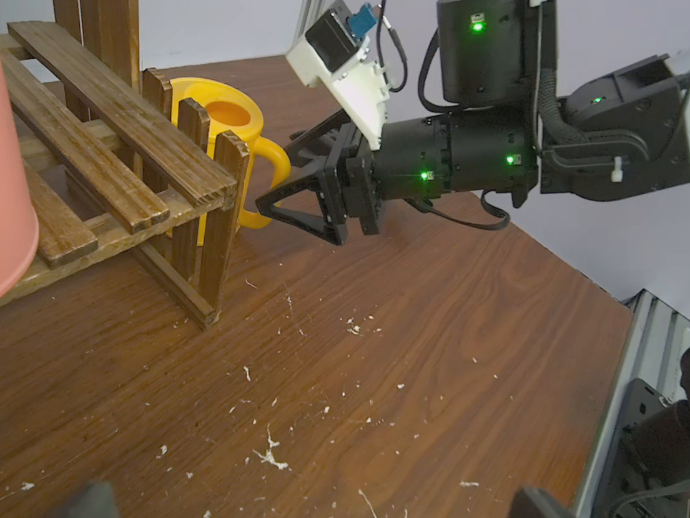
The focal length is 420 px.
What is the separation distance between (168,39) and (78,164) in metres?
0.481

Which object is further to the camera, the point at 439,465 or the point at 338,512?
the point at 439,465

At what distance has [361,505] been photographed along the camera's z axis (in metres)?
0.320

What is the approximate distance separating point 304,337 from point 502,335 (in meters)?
0.243

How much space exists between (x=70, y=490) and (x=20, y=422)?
60mm

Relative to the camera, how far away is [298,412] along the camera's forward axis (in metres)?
0.354

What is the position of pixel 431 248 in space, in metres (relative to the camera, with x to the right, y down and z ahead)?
(0.112, -0.012, 0.577)

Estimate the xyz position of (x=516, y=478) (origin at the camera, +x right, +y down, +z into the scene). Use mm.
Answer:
(147, 180, 386)

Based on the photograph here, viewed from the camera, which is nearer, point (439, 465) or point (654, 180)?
point (654, 180)

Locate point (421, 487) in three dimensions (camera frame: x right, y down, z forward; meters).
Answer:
(0.060, 0.171, 0.348)

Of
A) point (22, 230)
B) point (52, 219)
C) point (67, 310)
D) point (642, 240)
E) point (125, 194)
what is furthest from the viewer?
point (642, 240)

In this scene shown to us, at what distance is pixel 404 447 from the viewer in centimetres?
36.4

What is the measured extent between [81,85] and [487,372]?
0.435 metres

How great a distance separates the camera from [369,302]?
46.9 cm

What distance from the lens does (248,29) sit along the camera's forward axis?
28.52 inches

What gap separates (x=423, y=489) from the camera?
346 mm

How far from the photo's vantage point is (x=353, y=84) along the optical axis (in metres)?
0.312

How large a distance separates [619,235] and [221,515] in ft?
2.118

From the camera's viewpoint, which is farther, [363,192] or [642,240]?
[642,240]

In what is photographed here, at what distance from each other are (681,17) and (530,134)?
16.55 inches

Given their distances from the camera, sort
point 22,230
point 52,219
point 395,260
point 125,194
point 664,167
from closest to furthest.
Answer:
point 22,230, point 52,219, point 125,194, point 664,167, point 395,260

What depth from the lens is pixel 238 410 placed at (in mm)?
337

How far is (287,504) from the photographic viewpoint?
0.991 ft
